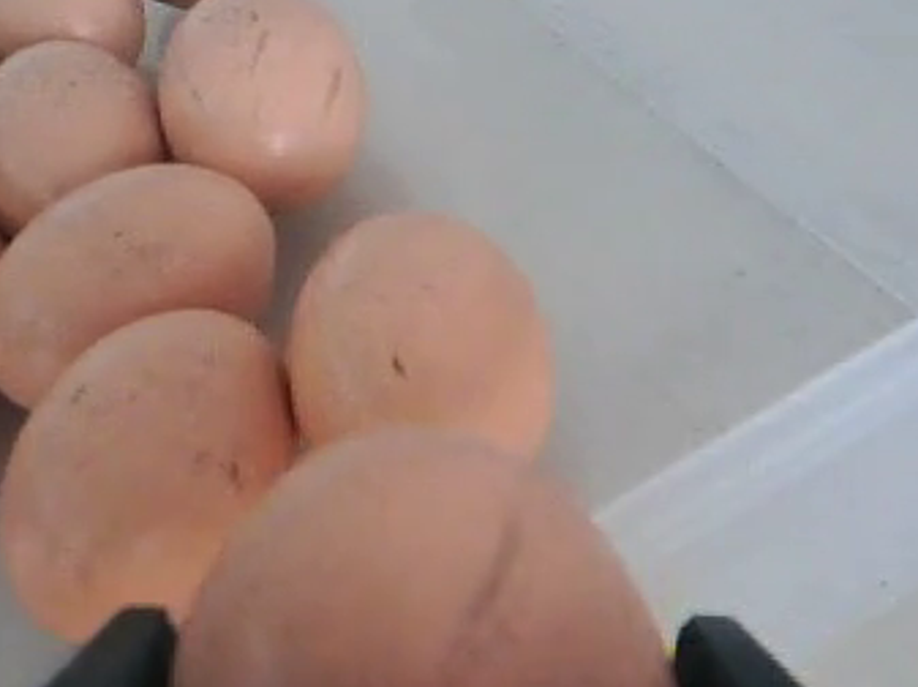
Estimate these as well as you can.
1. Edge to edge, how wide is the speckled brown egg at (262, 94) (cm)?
roughly 4 cm
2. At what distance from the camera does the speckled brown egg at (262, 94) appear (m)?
roughly 0.26 m
